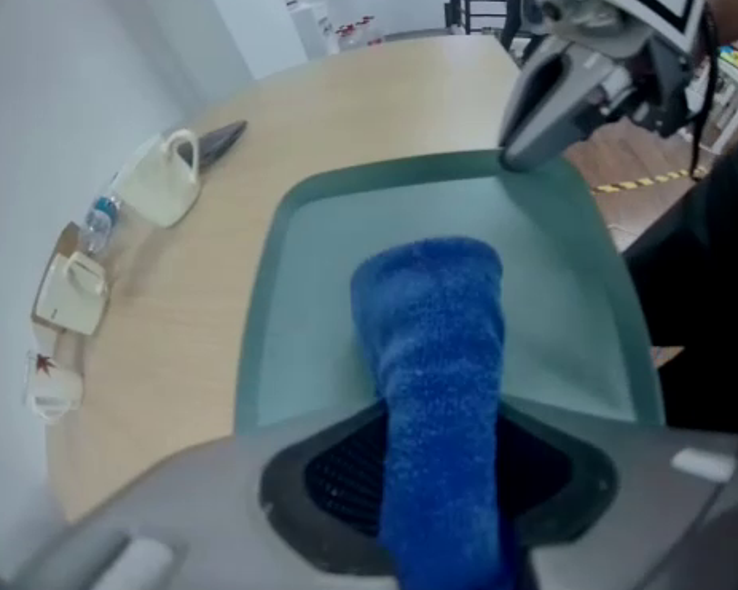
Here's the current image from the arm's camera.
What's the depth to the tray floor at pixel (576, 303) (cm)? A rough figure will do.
Approximately 10 cm.
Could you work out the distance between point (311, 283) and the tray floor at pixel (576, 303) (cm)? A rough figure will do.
Straight line: 16 cm.
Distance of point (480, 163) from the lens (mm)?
152 mm from the camera.
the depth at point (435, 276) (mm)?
Close to 93 mm.
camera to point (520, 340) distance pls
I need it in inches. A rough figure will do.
I'd say 4 in.
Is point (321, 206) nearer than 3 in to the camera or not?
Nope
